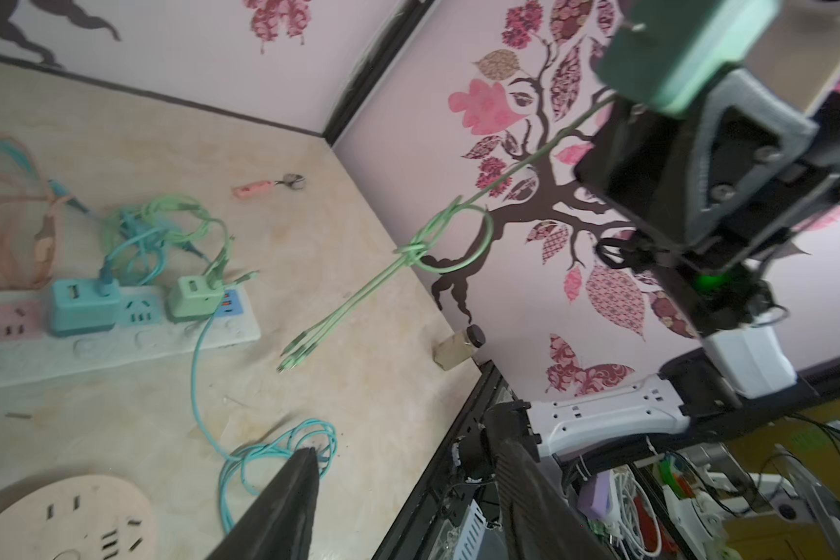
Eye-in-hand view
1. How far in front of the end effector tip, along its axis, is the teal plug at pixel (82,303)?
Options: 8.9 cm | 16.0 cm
16.0 cm
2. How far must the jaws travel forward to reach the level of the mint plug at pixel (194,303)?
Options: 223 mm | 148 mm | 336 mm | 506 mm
223 mm
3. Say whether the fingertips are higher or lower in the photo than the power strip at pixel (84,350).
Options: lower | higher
lower
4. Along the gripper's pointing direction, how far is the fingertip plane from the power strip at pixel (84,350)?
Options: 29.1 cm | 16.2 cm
16.2 cm
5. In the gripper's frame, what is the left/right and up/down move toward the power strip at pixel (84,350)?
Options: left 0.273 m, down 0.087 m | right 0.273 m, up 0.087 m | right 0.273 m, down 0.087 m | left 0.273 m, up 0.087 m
left 0.273 m, down 0.087 m
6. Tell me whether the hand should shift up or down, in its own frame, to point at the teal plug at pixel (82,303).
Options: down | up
down
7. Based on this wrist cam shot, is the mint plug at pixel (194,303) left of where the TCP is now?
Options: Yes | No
Yes
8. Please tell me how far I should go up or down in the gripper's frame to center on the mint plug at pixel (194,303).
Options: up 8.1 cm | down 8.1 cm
down 8.1 cm
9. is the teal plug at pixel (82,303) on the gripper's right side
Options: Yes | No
No
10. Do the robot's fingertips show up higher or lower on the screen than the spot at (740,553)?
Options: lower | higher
higher
